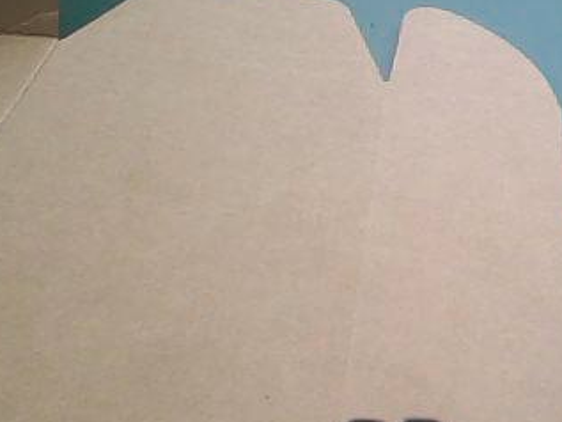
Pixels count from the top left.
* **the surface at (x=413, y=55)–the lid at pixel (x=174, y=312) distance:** 252 mm
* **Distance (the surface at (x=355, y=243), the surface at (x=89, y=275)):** 111 mm
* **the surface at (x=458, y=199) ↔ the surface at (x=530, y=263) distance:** 50 mm
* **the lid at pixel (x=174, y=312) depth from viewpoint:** 345 mm
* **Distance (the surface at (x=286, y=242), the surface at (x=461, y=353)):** 92 mm
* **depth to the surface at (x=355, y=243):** 384 mm
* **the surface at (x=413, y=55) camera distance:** 523 mm
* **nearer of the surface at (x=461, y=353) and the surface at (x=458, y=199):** the surface at (x=461, y=353)
